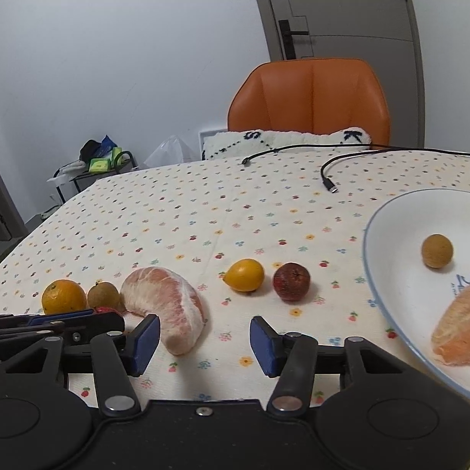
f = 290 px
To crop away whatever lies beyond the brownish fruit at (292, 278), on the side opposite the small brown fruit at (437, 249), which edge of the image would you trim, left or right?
left

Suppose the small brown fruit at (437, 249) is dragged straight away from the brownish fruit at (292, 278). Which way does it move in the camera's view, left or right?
right

